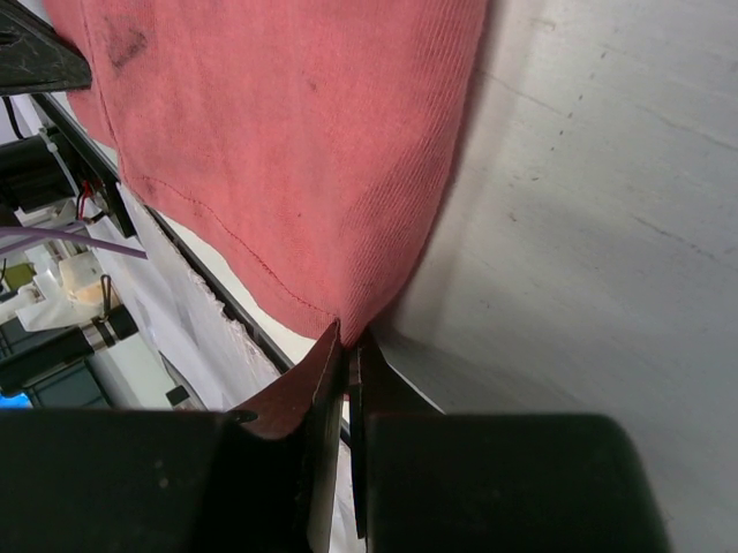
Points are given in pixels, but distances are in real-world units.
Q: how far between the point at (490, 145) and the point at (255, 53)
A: About 2.6 inches.
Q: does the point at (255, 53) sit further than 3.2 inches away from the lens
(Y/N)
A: Y.
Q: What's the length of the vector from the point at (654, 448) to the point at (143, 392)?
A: About 106.2 inches.
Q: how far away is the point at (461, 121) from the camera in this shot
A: About 3.2 inches.
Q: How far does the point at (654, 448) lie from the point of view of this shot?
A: About 3.3 inches.
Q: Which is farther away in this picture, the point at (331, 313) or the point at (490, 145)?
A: The point at (331, 313).
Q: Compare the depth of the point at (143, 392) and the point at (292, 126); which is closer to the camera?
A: The point at (292, 126).
